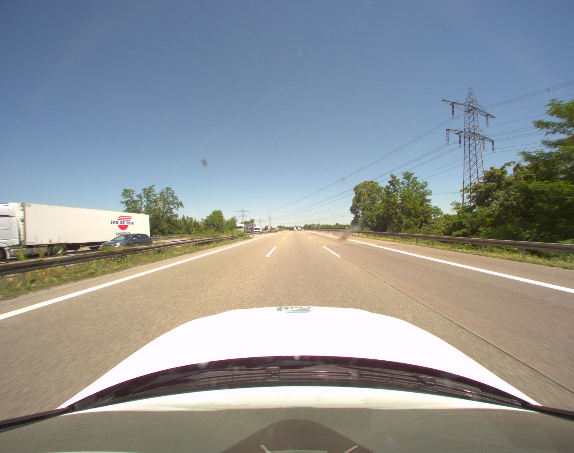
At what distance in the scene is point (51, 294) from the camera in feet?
17.5

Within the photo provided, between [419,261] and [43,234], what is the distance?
25.9 m

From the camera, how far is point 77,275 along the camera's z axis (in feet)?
23.0

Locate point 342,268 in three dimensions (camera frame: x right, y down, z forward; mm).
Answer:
(1898, 1577, 7936)

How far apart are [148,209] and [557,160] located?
193 feet

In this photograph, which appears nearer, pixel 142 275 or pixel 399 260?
pixel 142 275

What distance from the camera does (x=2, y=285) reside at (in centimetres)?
622

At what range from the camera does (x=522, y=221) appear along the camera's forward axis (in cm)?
1308

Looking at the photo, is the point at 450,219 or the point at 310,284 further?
the point at 450,219

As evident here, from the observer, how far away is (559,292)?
4.74 m

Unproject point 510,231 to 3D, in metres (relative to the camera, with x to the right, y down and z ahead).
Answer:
(13.05, 0.34, 12.74)

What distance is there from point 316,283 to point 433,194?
32.7m

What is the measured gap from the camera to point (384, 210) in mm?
36074

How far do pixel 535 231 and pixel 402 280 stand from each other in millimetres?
12070

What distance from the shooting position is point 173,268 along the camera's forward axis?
8603 mm

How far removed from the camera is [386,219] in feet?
111

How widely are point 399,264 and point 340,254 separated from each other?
145 inches

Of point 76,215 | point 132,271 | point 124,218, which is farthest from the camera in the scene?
point 124,218

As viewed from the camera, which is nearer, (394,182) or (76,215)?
(76,215)

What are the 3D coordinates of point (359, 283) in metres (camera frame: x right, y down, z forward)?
(1.81, 1.52, 5.66)

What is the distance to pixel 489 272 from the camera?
23.2ft

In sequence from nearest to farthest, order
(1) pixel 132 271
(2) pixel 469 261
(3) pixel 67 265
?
1. (3) pixel 67 265
2. (1) pixel 132 271
3. (2) pixel 469 261

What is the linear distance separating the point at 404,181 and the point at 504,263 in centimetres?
2808
